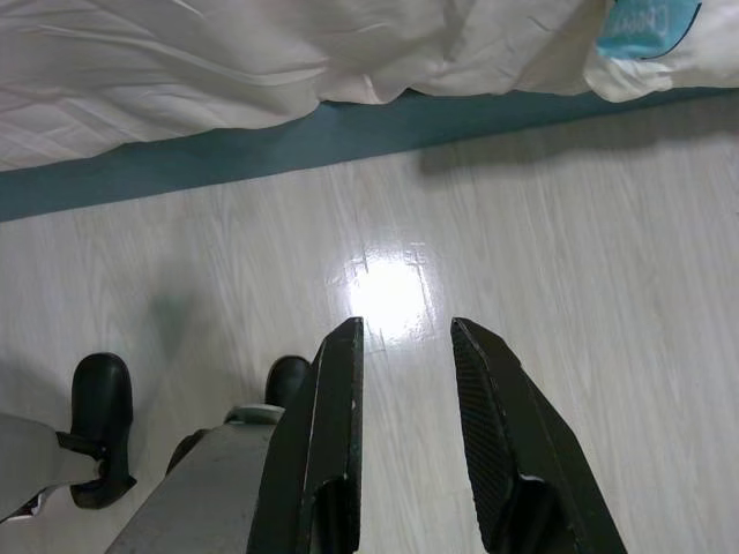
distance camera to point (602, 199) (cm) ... 70.5
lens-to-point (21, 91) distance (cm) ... 32.6
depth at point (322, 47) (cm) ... 35.3
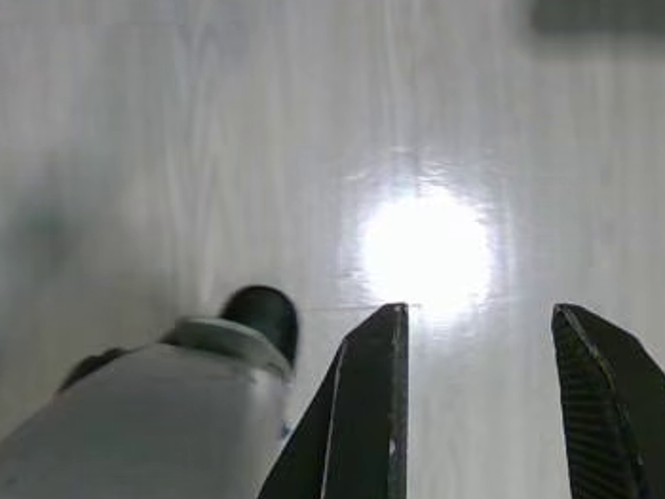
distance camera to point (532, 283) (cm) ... 63.7
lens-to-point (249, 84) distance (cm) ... 62.2
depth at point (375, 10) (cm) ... 62.4
